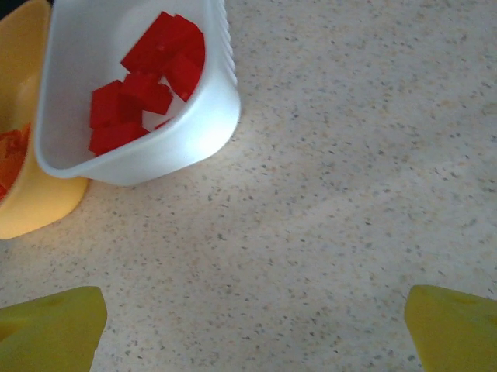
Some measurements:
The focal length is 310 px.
The gripper must shift which way to line up with the white container near column 94, row 34, left or right?
[a] right [b] left
b
The gripper must shift which way to line up with the yellow-orange container near column 39, row 199, left or right?
[a] left [b] right
a
In the direction the gripper is pointing, how far off is the white container near column 94, row 34?
[a] 44.9 centimetres [b] 107.7 centimetres [c] 29.0 centimetres [d] 69.5 centimetres
c
up or down, tool frame, gripper line to the white container near column 94, row 34, how far
[a] down by 7.8 centimetres [b] up by 7.8 centimetres
b
Depth to the yellow-orange container near column 39, row 199, please.
[a] 24.8 centimetres [b] 11.8 centimetres
a
